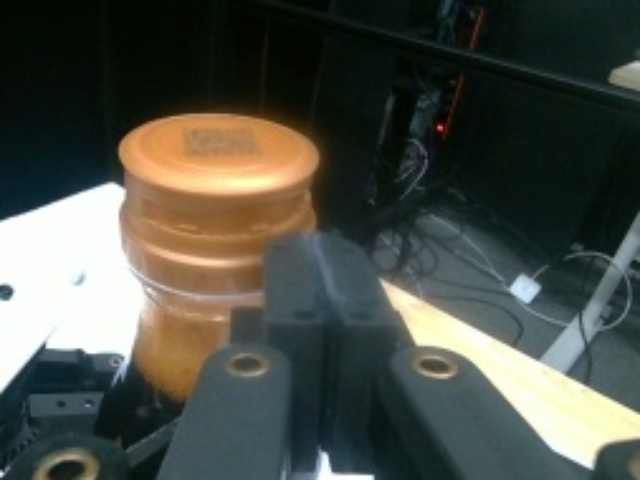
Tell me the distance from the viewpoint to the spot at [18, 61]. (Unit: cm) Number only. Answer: 86.9
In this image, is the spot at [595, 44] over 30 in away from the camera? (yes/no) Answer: yes
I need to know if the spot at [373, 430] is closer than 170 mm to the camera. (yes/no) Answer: yes
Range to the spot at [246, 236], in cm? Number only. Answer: 9.7
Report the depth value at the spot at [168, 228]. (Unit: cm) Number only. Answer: 10.3
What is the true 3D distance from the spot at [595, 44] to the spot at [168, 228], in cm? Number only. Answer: 177.6
